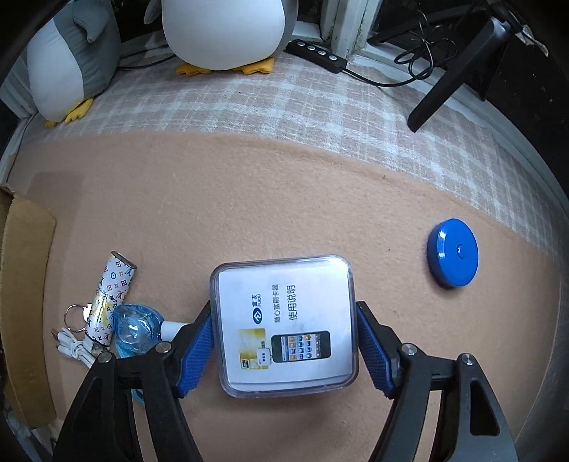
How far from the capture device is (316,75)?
0.166 meters

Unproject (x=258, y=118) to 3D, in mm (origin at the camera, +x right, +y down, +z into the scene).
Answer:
(-22, -100, 151)

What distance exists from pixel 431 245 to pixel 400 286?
3.8 cm

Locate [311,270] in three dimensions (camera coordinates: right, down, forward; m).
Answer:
(0.012, 0.011, 0.099)

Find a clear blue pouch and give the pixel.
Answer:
[137, 329]

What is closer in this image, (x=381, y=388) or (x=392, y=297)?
(x=381, y=388)

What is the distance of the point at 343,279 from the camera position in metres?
0.098

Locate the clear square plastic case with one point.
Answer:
[285,327]

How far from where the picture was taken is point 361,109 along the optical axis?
0.158 meters

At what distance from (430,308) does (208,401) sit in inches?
6.40

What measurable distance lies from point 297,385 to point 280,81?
23.0 centimetres

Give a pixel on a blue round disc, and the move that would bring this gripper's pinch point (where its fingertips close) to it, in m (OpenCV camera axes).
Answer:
(453, 252), offset (0.117, -0.032, -0.008)

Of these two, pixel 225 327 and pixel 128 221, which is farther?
pixel 128 221

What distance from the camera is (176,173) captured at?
13.7 centimetres

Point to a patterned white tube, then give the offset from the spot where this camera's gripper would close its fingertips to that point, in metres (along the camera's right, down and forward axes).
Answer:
[110,299], offset (-0.116, -0.002, -0.022)

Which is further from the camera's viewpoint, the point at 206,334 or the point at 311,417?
the point at 311,417

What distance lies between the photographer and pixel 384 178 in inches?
5.58

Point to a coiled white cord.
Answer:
[73,347]

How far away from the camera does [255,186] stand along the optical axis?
5.39 inches

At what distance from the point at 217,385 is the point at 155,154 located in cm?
17.3

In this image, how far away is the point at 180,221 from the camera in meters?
0.131

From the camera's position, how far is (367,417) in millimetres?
110
